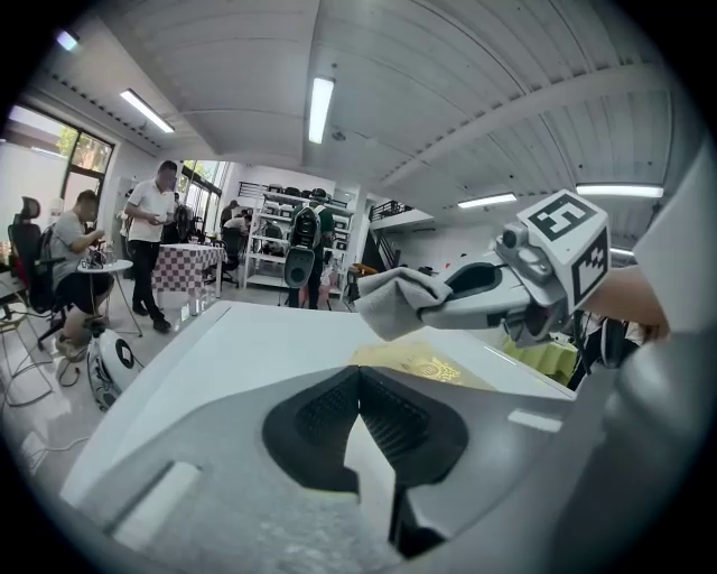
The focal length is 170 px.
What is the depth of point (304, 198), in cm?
312.9
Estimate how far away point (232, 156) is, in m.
2.806
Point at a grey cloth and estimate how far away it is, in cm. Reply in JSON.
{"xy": [394, 296], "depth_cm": 15.4}
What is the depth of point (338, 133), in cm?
189.9
